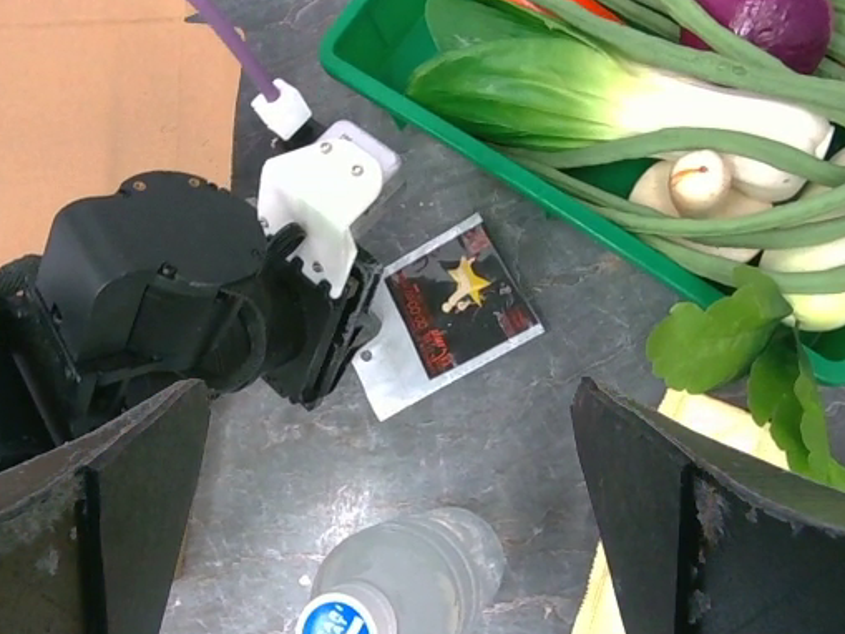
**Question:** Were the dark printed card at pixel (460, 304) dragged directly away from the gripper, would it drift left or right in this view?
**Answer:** Right.

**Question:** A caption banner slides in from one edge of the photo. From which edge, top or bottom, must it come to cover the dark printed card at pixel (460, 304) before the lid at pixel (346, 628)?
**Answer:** Top.

